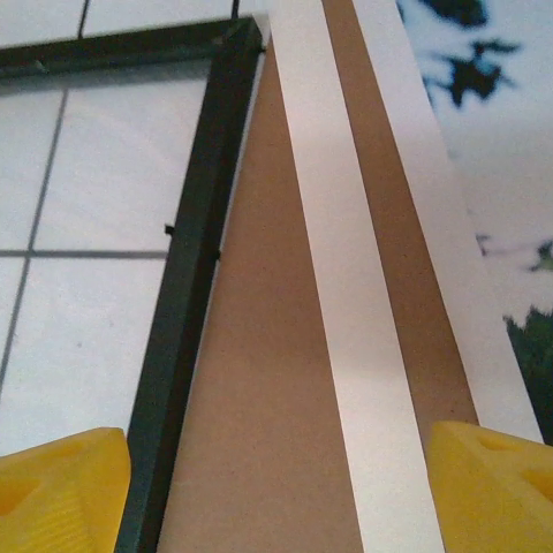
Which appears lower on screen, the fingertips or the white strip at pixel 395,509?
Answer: the white strip at pixel 395,509
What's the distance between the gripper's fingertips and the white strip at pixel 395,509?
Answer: 78 millimeters
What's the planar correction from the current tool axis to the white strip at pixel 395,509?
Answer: right: 40 millimeters, down: 59 millimeters
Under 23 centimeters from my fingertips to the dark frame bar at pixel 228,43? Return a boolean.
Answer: true
